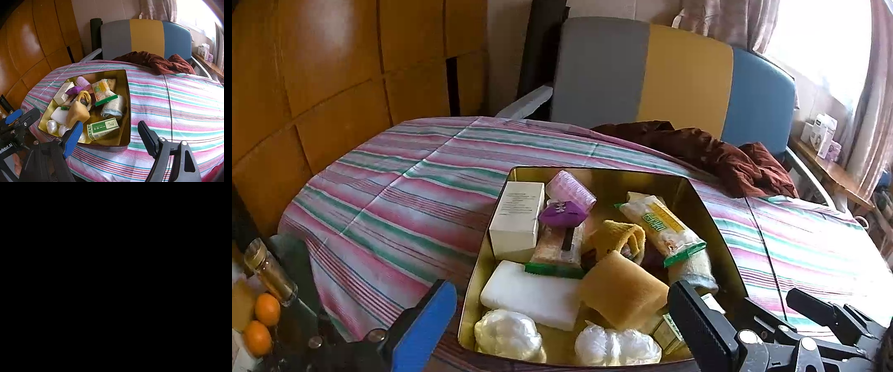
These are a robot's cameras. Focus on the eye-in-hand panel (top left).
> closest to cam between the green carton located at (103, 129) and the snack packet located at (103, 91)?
the green carton
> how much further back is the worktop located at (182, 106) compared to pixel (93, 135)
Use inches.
1.7 inches
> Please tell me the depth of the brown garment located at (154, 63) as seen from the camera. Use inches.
13.8 inches
